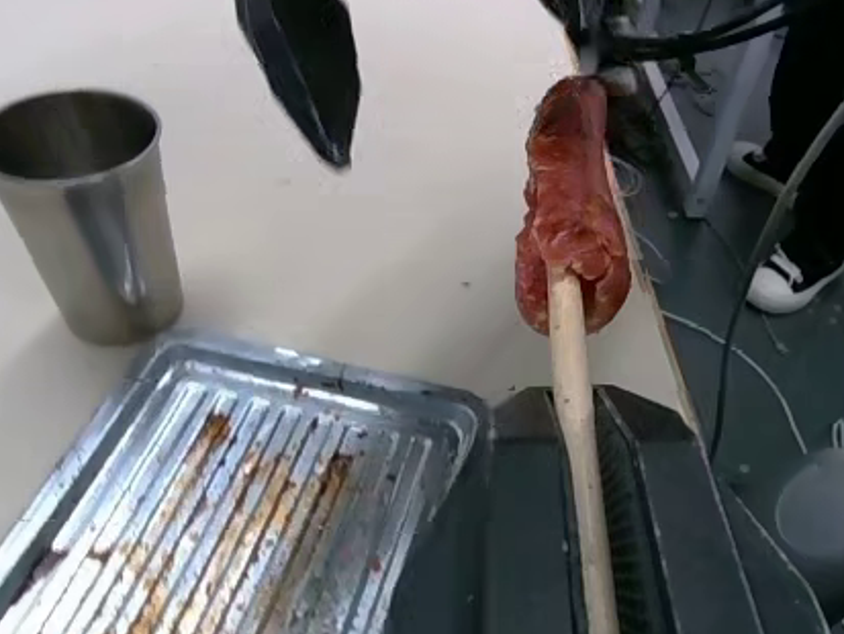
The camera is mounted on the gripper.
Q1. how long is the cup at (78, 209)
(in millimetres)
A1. 106 millimetres

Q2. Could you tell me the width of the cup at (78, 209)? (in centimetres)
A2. 6.0 centimetres

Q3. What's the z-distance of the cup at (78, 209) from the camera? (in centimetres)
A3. 29.8 centimetres

